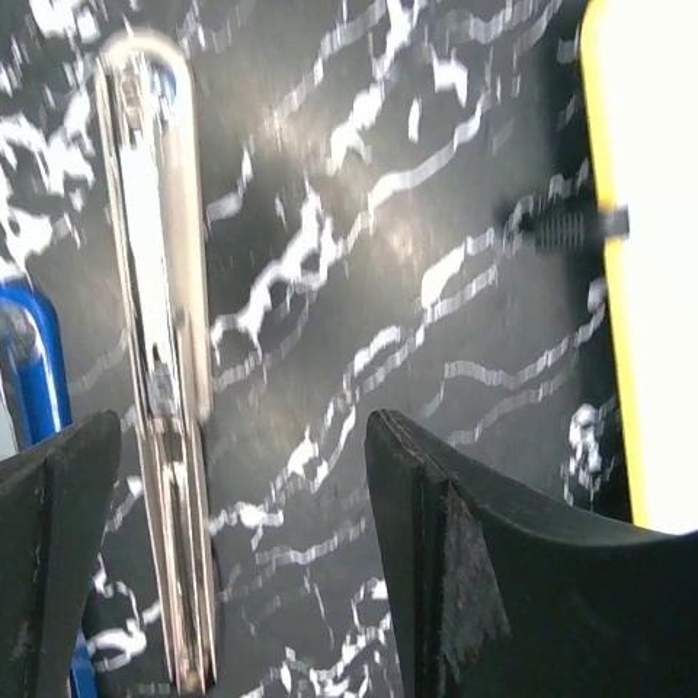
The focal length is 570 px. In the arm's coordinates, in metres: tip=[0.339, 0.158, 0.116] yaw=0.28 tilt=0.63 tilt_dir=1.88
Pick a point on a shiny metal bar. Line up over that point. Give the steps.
Shiny metal bar: pixel (143, 71)
Spot straight below the gripper: (253, 333)
Gap right in the picture ≈ -0.041 m
Gap up in the picture ≈ 0.101 m
Picture right, in the arm's axes = (cos(yaw), sin(yaw)) = (cos(0.28), sin(0.28)) = (0.961, 0.276)
Picture up, in the arm's axes = (-sin(yaw), cos(yaw)) = (-0.276, 0.961)
Move = gap right × picture right + gap up × picture up = -0.041 × (0.961, 0.276) + 0.101 × (-0.276, 0.961) = (-0.067, 0.086) m
New position = tip + move = (0.339, 0.158) + (-0.067, 0.086) = (0.272, 0.244) m
Length of the move = √((-0.067)² + 0.086²) = 0.109 m
Lined up already (within 0.02 m)? 0.109 ≥ 0.02, so no
